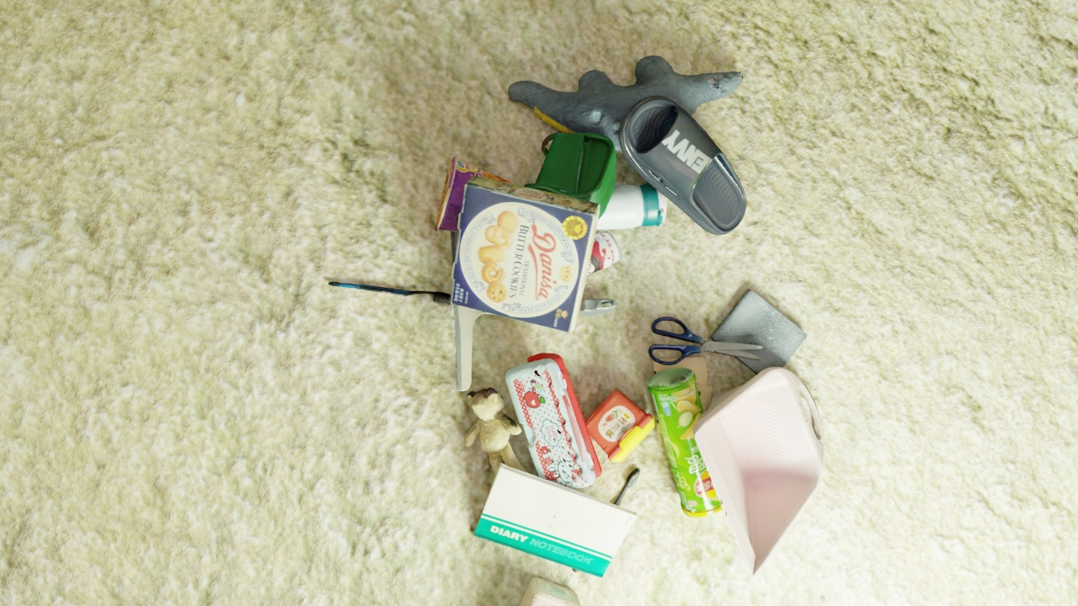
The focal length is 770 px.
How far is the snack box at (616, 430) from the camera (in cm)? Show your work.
Edges: (652, 415), (609, 461)
Real size parallel to the image plane ≈ 9.3 cm
Size in pixels = √((652 - 609)² + (461 - 415)²) = 63 px
Depth = focal length · real size / size in pixels = 770 · 9.3 / 63 = 113.7 cm
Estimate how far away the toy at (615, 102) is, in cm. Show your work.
Edges: (537, 115), (742, 75)
Real size parallel to the image plane ≈ 30.7 cm
Size in pixels = √((742 - 537)² + (115 - 75)²) = 209 px
Depth = focal length · real size / size in pixels = 770 · 30.7 / 209 = 113.1 cm
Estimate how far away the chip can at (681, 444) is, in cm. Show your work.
Edges: (668, 367), (701, 516)
Real size parallel to the image plane ≈ 22.4 cm
Size in pixels = √((701 - 668)² + (516 - 367)²) = 153 px
Depth = focal length · real size / size in pixels = 770 · 22.4 / 153 = 112.7 cm
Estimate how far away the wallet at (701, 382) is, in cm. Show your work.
Edges: (654, 372), (708, 372)
Real size parallel to the image plane ≈ 8.2 cm
Size in pixels = 708 - 654 = 54 px
Depth = focal length · real size / size in pixels = 770 · 8.2 / 54 = 116.9 cm
